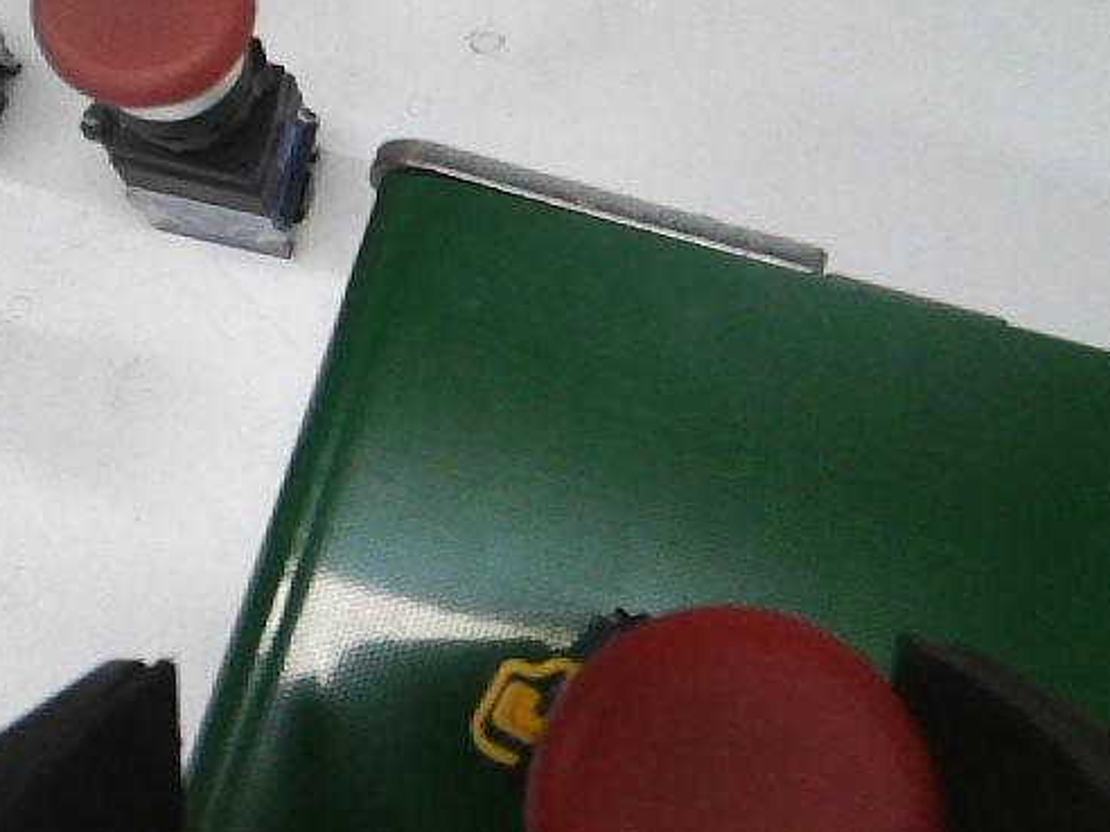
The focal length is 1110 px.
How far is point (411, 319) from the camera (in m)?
0.19
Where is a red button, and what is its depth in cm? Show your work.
Pixel: (734, 808)
Opposite edges: (529, 825), (939, 825)
Size in the image = 939 - 529 = 410 px
True size ≈ 3.7 cm
Distance = focal length · true size / size in the image = 1110 · 3.7 / 410 = 10.0 cm
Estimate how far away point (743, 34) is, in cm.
28.0
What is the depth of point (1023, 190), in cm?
27.4
